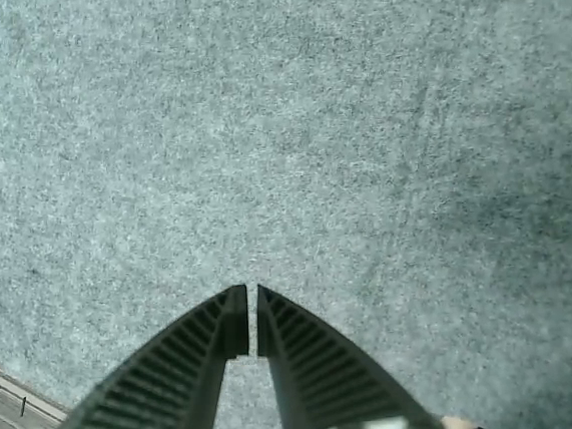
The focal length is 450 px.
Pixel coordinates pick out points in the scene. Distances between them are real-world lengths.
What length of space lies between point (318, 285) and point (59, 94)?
0.21m

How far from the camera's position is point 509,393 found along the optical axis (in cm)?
21.3

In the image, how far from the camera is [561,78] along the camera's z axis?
0.697 ft

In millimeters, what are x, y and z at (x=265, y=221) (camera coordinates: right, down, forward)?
(-11, 4, 252)

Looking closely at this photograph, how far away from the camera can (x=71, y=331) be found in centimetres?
28.9

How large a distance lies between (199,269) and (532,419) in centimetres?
18.3

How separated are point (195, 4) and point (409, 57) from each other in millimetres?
129

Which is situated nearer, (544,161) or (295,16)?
(544,161)

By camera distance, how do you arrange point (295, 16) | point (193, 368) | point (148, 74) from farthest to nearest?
point (148, 74) → point (295, 16) → point (193, 368)

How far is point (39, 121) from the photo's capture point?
0.30 m

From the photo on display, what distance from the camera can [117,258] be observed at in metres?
0.28

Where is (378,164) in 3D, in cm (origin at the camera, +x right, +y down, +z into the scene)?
(4.7, -2.6, 23.5)

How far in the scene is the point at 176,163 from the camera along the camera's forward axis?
0.27 m

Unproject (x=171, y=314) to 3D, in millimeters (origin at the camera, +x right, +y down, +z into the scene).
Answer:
(-68, 60, 268)

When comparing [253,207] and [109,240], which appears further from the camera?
[109,240]

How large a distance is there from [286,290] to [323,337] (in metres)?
0.14

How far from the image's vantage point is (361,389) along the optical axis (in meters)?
0.09

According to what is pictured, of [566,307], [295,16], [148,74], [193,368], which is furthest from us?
[148,74]

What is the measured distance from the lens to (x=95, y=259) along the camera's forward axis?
28.5cm

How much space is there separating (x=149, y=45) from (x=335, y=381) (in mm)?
249

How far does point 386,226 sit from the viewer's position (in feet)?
0.77

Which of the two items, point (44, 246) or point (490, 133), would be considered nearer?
point (490, 133)

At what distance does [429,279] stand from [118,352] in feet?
0.62
